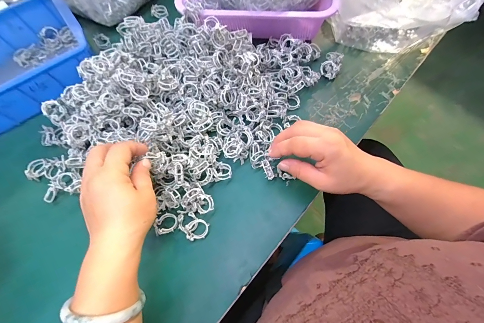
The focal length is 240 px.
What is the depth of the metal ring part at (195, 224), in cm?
31.6
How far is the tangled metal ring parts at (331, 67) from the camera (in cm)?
40.8
